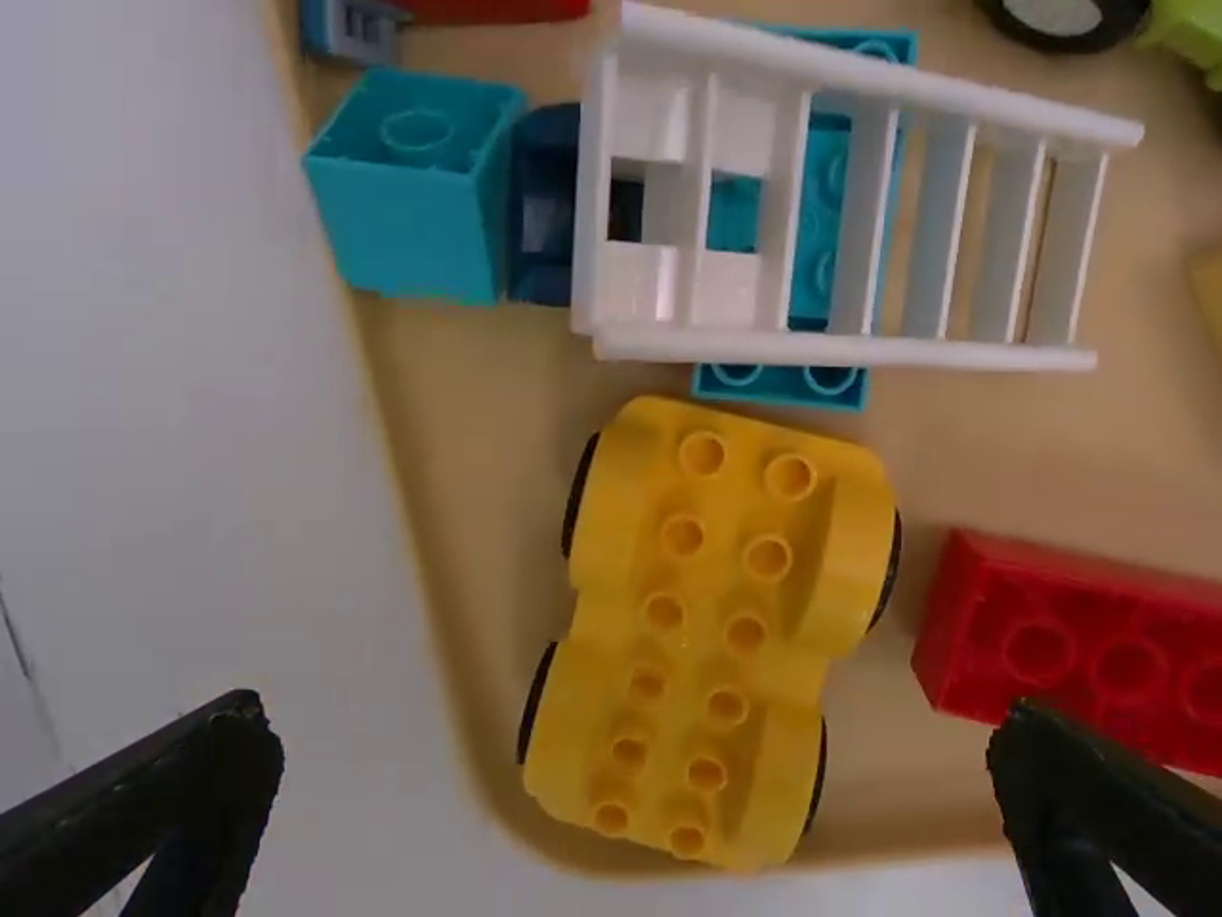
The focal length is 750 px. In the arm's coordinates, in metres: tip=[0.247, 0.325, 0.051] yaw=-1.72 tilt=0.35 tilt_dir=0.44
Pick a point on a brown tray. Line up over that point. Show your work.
Brown tray: pixel (480, 409)
Going straight down, the gripper lands at: (684, 597)
Offset right in the picture ~ -0.050 m
Offset up in the picture ~ 0.034 m
Picture right, in the arm's axes = (cos(yaw), sin(yaw)) = (cos(-1.72), sin(-1.72)) = (-0.149, -0.989)
Picture up, in the arm's axes = (-sin(yaw), cos(yaw)) = (0.989, -0.149)
Move = offset right * picture right + offset up * picture up = -0.050 * (-0.149, -0.989) + 0.034 * (0.989, -0.149) = (0.041, 0.044) m
Goal = tip + move = (0.247, 0.325) + (0.041, 0.044) = (0.288, 0.369) m
Distance to move = sqrt(0.041**2 + 0.044**2) = 0.060 m
Lined up before moving (within 0.02 m)? 0.060 >= 0.02, so no
